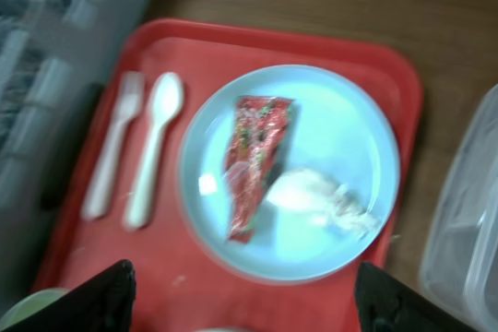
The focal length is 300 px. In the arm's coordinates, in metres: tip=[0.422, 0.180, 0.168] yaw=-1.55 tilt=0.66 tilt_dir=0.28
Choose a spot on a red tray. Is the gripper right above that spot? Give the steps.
Red tray: pixel (193, 296)
Where the gripper would land: (284, 245)
Error right in the image ~ -0.083 m
Error up in the image ~ -0.047 m
Image right, in the arm's axes = (cos(yaw), sin(yaw)) = (cos(-1.55), sin(-1.55)) = (0.021, -1.000)
Image up, in the arm's axes = (-sin(yaw), cos(yaw)) = (1.000, 0.021)
Move = error right * image right + error up * image up = -0.083 * (0.021, -1.000) + (-0.047) * (1.000, 0.021) = (-0.049, 0.082) m
Goal = tip + move = (0.422, 0.180) + (-0.049, 0.082) = (0.373, 0.262) m
Distance to move = sqrt((-0.049)**2 + 0.082**2) = 0.096 m
Lined up (within 0.02 m)? 0.096 >= 0.02, so no
